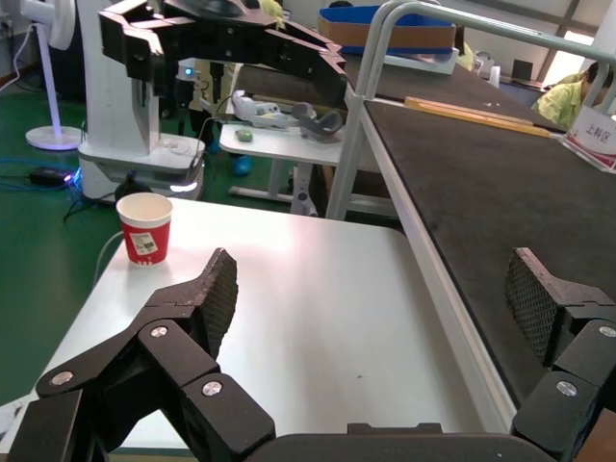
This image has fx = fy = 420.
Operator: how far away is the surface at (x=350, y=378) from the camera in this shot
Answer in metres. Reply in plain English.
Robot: Estimated at 0.58 meters.
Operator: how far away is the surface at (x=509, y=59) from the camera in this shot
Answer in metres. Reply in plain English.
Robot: Estimated at 4.68 meters.
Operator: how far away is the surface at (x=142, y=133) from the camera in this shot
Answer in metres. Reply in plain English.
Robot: Estimated at 2.09 meters.
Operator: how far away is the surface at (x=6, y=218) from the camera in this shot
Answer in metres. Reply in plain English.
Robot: Estimated at 2.15 meters.
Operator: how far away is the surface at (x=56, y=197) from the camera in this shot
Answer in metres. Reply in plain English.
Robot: Estimated at 2.35 meters.
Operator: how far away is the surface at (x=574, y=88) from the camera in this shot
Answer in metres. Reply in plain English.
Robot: Estimated at 3.03 meters.
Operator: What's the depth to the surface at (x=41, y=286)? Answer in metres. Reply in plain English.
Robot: It's about 1.82 meters away.
